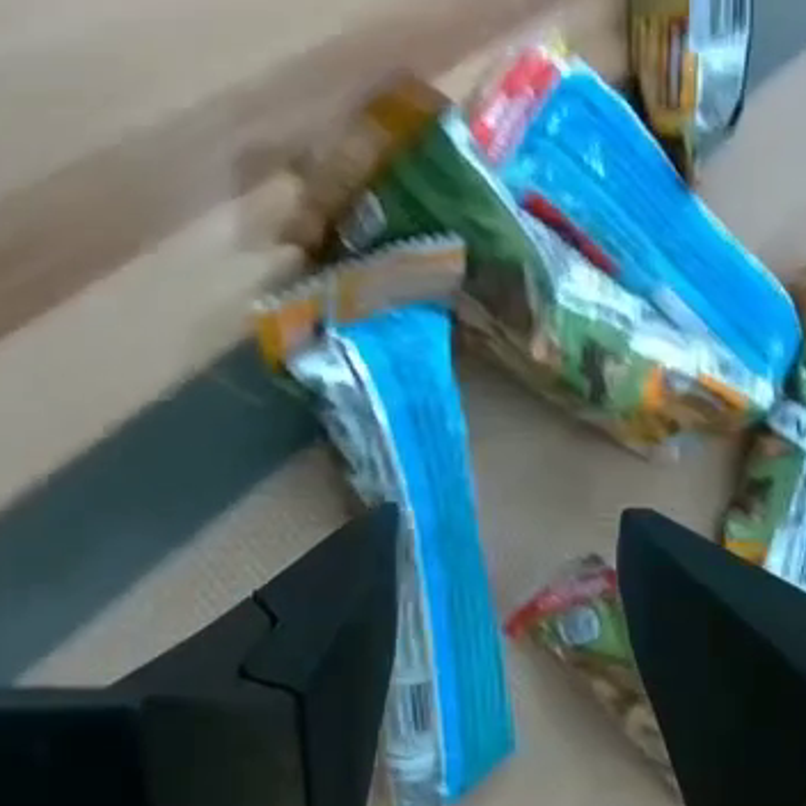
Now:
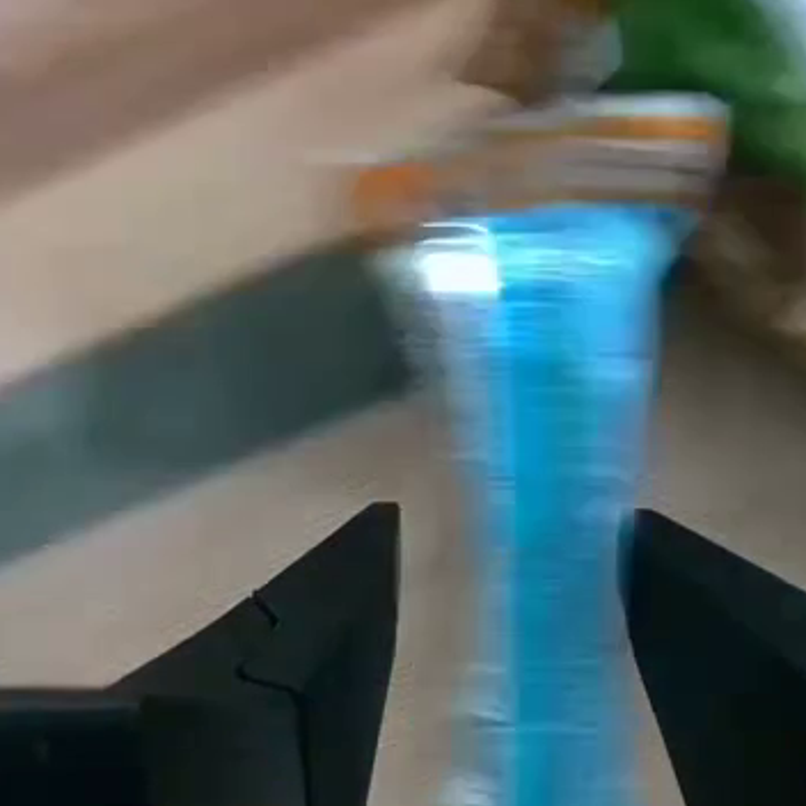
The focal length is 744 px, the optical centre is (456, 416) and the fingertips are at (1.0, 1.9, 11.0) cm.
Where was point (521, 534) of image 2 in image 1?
[425, 532]
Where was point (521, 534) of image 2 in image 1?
[425, 532]
